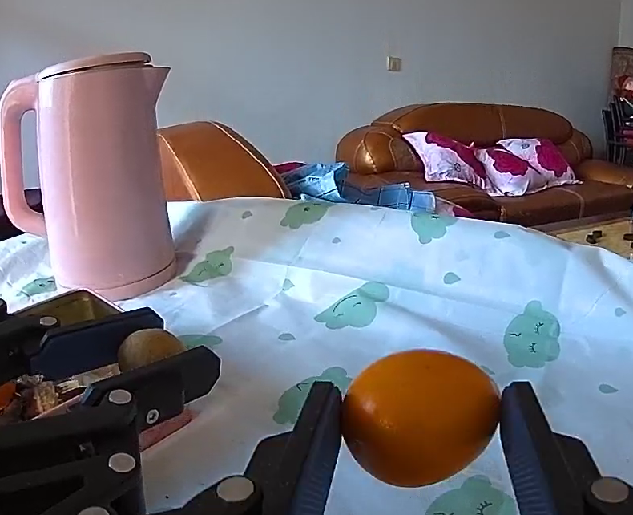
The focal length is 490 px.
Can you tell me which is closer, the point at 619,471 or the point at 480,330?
the point at 619,471

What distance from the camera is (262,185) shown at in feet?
4.575

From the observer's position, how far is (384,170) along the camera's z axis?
2.553 m

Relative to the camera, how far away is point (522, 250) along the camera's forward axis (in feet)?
1.236

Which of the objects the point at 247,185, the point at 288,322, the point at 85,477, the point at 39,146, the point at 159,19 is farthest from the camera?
the point at 159,19

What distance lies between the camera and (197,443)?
25.6 centimetres

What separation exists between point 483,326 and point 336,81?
2.635 metres

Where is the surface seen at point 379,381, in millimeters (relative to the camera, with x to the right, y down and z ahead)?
(15, 30, 115)

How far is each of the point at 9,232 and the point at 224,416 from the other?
1944 millimetres

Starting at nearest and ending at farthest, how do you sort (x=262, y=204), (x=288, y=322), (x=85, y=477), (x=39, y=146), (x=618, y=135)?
1. (x=85, y=477)
2. (x=288, y=322)
3. (x=39, y=146)
4. (x=262, y=204)
5. (x=618, y=135)

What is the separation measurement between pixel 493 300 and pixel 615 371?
0.115m

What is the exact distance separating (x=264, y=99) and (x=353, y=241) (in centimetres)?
235.0

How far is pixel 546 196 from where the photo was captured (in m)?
2.482

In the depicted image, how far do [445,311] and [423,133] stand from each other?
7.844 feet

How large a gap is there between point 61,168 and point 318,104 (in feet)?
8.131

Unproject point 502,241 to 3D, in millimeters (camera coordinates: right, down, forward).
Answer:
(154, -14, 389)

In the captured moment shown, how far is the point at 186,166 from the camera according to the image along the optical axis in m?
1.419

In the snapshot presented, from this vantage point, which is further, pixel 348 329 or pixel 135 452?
pixel 348 329

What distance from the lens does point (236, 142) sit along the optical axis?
1519 millimetres

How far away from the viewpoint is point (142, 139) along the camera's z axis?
1.454ft

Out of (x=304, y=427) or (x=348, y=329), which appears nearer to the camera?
(x=304, y=427)

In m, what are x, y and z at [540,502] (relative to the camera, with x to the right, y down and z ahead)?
(0.038, 0.045, 0.074)

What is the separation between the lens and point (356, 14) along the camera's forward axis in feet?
8.788
